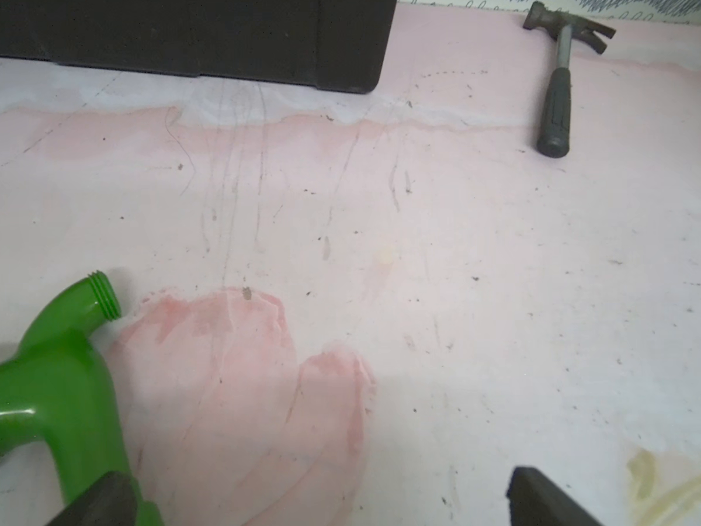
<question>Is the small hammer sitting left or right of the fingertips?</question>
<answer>Should be right.</answer>
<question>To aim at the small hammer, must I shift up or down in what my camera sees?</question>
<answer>Up, in its own frame.</answer>
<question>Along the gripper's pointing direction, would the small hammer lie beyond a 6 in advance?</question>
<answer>Yep</answer>
